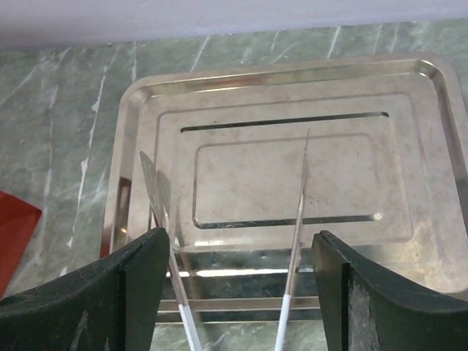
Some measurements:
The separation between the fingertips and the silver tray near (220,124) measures 24 cm.
